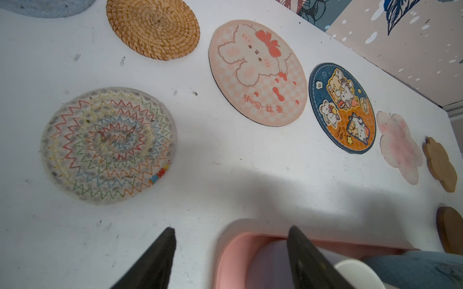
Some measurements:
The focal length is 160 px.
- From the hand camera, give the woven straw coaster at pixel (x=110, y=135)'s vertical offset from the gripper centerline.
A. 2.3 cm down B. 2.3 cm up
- B. 2.3 cm up
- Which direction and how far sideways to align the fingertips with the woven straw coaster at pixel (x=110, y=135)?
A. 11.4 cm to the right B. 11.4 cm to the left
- B. 11.4 cm to the left
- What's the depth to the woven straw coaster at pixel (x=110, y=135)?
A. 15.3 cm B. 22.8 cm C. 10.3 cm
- A. 15.3 cm
